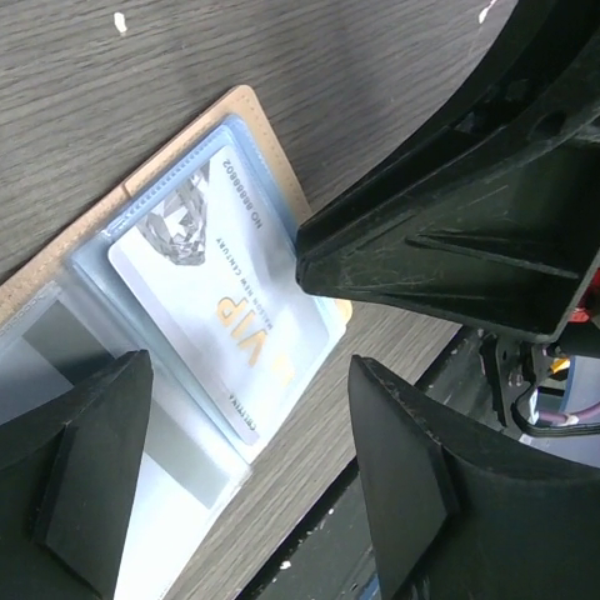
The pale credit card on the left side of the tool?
Yes
